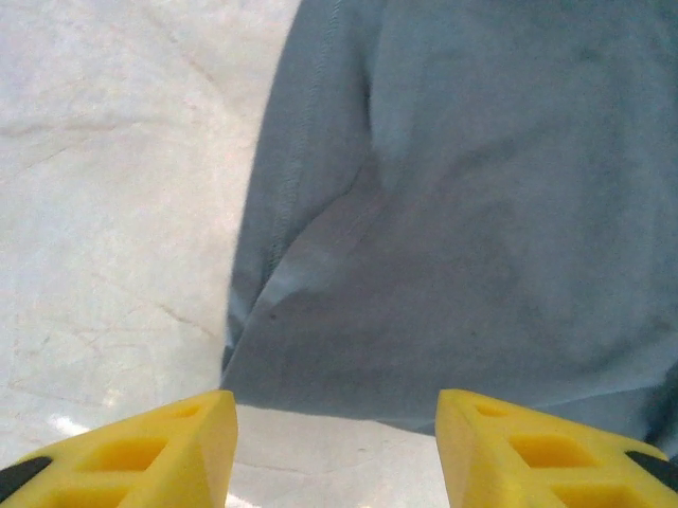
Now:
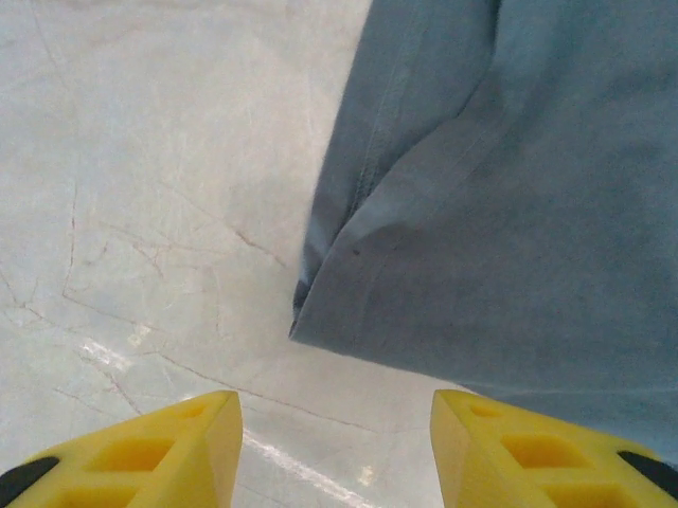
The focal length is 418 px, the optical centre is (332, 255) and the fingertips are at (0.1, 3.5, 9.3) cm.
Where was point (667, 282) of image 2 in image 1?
[539, 312]
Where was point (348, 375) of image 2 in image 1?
[275, 426]
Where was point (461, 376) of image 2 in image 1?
[370, 415]
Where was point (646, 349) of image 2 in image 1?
[528, 374]
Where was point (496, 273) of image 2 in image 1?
[395, 321]
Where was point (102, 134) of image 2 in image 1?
[40, 239]
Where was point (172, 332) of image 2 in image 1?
[114, 406]
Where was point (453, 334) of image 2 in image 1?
[362, 378]
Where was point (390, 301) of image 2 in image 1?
[305, 355]
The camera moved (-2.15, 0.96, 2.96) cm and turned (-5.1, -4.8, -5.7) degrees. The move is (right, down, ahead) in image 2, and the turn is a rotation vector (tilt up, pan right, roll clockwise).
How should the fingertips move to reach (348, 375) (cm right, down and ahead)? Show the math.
Same point in image 1: (275, 426)
Lens distortion: small
With the camera's turn undone = (275, 426) rotated by (5.1, 4.8, 5.7) degrees = (297, 378)
Shift in x = 297 - 348 = -51 px
Pixels from centre = 297 - 332 = -35 px
Depth = (focal length * move right - pixels from centre * move ahead) / shift = (418 * (-2.15) - (-35) * 2.96) / (-51) = (-898.7 - (-103.6)) / (-51) = -795.1 / (-51) = 15.6 cm
Right of the camera = (x - centre x) * depth / focal length = (348 - 332) * 15.6 / 418 = 0.6 cm
Down from the camera = (y - centre y) * depth / focal length = (375 - 255) * 15.6 / 418 = 4.5 cm
Offset = (right, down, depth) - fingertips = (0.6, 4.5, 15.6) - (0.1, 3.5, 9.3) = (0.5, 1.0, 6.3) cm
Is that point where the fingertips would close? no
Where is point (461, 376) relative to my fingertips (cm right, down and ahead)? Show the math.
Same point in image 1: (370, 415)
Lens distortion: small
With the camera's turn undone = (370, 415) rotated by (5.1, 4.8, 5.7) degrees = (390, 380)
Shift in x = 390 - 461 = -71 px
Pixels from centre = 390 - 332 = 58 px
Depth = (focal length * move right - pixels from centre * move ahead) / shift = (418 * (-2.15) - 58 * 2.96) / (-71) = (-898.7 - 171.68) / (-71) = -1070.38 / (-71) = 15.1 cm
Right of the camera = (x - centre x) * depth / focal length = (461 - 332) * 15.1 / 418 = 4.7 cm
Down from the camera = (y - centre y) * depth / focal length = (376 - 255) * 15.1 / 418 = 4.4 cm
Offset = (right, down, depth) - fingertips = (4.7, 4.4, 15.1) - (0.1, 3.5, 9.3) = (4.6, 0.9, 5.8) cm
Is that point where the fingertips would close? no
